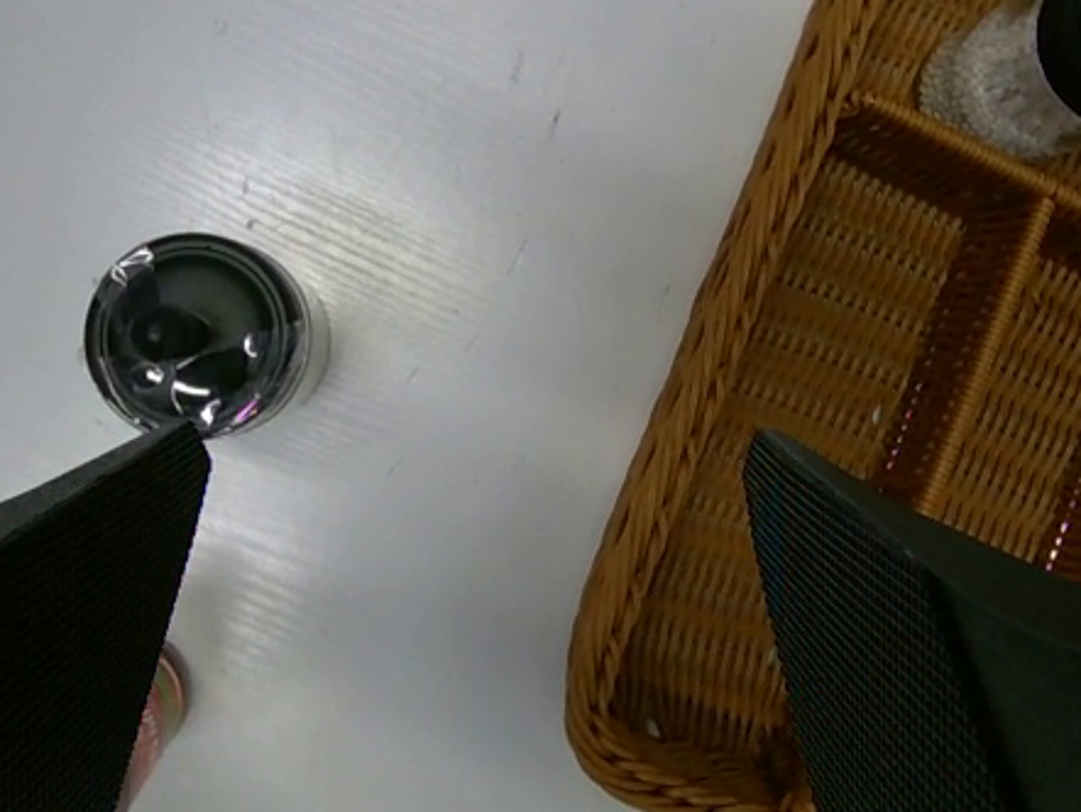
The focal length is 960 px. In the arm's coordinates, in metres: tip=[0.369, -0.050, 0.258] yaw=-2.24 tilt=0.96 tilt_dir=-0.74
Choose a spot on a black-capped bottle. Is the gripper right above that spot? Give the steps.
Black-capped bottle: at (201, 336)
Going straight down, the gripper lands at: (429, 416)
Error right in the image: about -0.068 m
Error up in the image: about 0.024 m
Image right, in the arm's axes = (cos(yaw), sin(yaw)) = (cos(-2.24), sin(-2.24)) = (-0.620, -0.784)
Image up, in the arm's axes = (-sin(yaw), cos(yaw)) = (0.784, -0.620)
Move = error right * image right + error up * image up = -0.068 * (-0.620, -0.784) + 0.024 * (0.784, -0.620) = (0.061, 0.038) m
Target = tip + move = (0.369, -0.050) + (0.061, 0.038) = (0.430, -0.012) m
Distance to move = sqrt(0.061^2 + 0.038^2) = 0.072 m
Lined up (within 0.02 m)? 0.072 >= 0.02, so no
